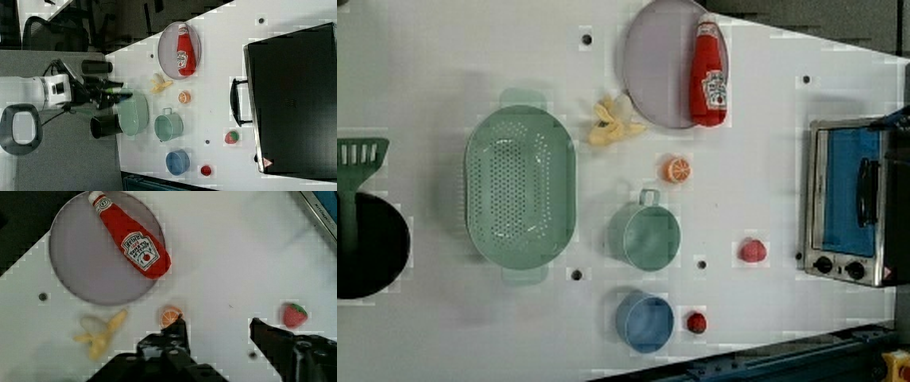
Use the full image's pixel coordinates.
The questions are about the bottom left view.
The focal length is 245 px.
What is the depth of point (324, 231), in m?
0.531
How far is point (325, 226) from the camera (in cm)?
51.9
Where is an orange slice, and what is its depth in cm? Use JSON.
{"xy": [170, 315], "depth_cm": 54.6}
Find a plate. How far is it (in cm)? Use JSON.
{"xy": [79, 270], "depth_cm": 53.3}
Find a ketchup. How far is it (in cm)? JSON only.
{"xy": [131, 240], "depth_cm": 46.6}
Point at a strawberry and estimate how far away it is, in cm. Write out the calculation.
Position in the image: (295, 314)
Endpoints: (284, 324), (301, 307)
Apparent span = sqrt((301 - 284)^2 + (324 - 307)^2) = 24 px
True span ≈ 5.4 cm
Depth = focal length * true span / apparent span = 245 * 5.4 / 24 = 55.1 cm
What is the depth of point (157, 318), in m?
0.554
